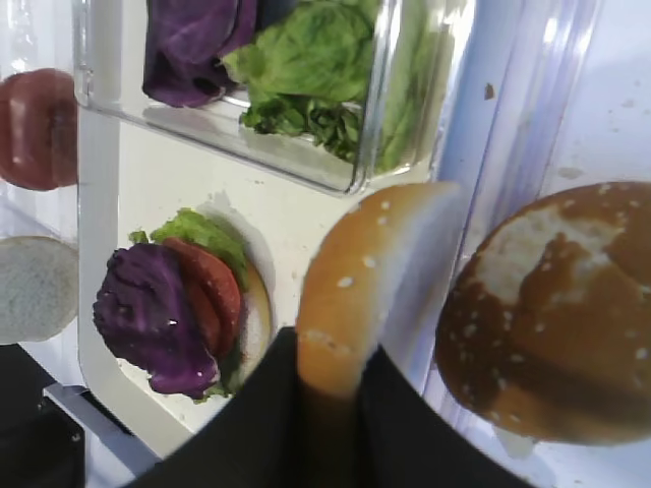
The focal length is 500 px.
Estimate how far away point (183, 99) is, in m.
0.279
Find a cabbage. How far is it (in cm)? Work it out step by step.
Pixel: (143, 317)
Edges: (120, 249), (174, 392)
Size in pixels = √((174 - 120)² + (392 - 249)²) = 153 px
Actual size ≈ 8.6 cm
Distance = focal length × actual size / size in pixels = 500 × 8.6 / 153 = 28.1 cm
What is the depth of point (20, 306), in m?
0.370
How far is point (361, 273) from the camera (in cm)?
9.0
